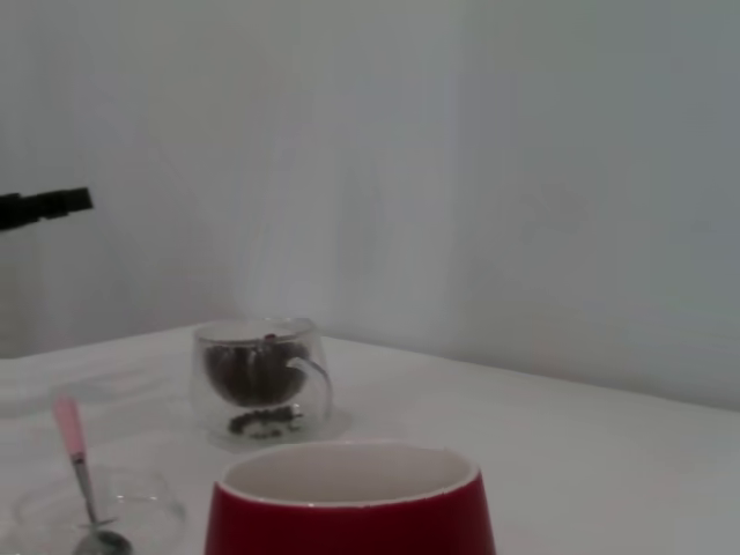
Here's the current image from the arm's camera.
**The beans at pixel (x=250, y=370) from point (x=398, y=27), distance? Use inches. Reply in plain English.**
The segment joining the beans at pixel (x=250, y=370) and point (x=398, y=27) has a length of 14.2 inches.

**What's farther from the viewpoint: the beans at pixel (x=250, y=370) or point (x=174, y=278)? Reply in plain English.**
For the beans at pixel (x=250, y=370) versus point (x=174, y=278), the deeper object is point (x=174, y=278).

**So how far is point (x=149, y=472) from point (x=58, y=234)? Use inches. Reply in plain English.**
The real-world distance between point (x=149, y=472) and point (x=58, y=234) is approximately 28.1 inches.

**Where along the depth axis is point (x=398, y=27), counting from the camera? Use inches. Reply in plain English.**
Seen from the camera, point (x=398, y=27) lies at a depth of 25.6 inches.

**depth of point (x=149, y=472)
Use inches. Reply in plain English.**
From where the picture was taken, point (x=149, y=472) is about 17.6 inches away.

